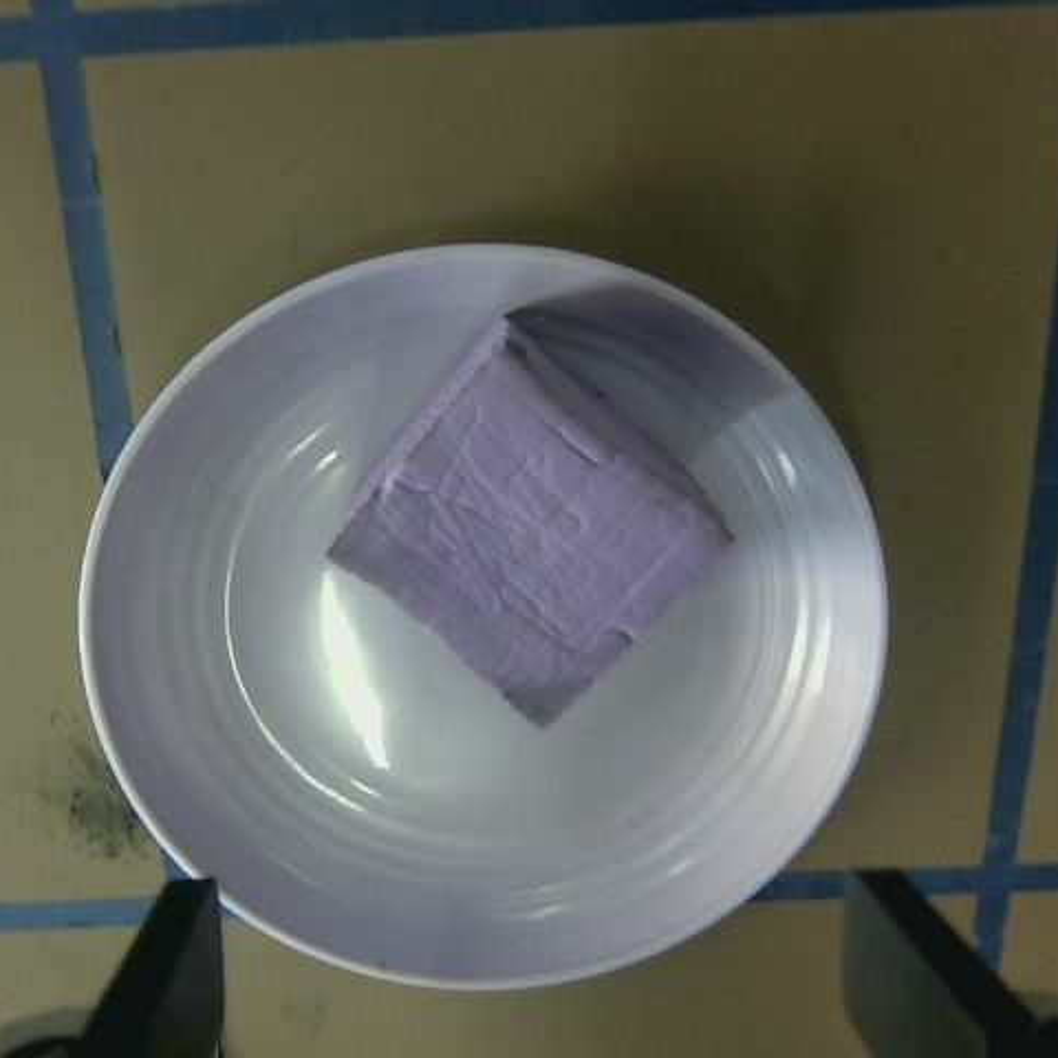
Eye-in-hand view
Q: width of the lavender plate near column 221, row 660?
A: 197 millimeters
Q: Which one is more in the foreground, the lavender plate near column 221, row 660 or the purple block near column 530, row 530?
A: It's the purple block.
